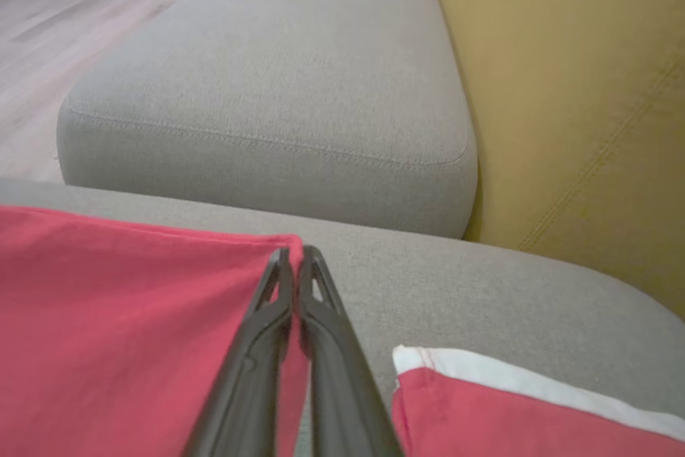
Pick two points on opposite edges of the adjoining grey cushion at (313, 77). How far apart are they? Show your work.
Actual span ~ 50.0 cm
Opposite edges: (113, 50), (464, 98)
Apparent span = sqrt((464 - 113)**2 + (98 - 50)**2) = 354 px
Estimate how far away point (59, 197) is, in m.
0.286
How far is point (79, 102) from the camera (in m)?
0.431
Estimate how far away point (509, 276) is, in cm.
25.2
